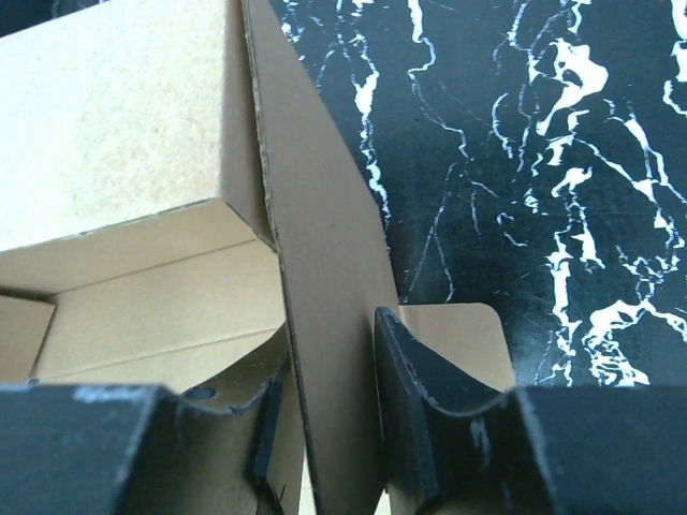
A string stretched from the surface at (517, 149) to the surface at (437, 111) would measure 5.4 centimeters.
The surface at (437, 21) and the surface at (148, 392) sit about 29.3 centimeters from each other.
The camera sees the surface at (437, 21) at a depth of 26.6 centimeters.
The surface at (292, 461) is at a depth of 8.7 centimeters.
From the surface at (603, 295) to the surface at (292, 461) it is 19.9 centimeters.
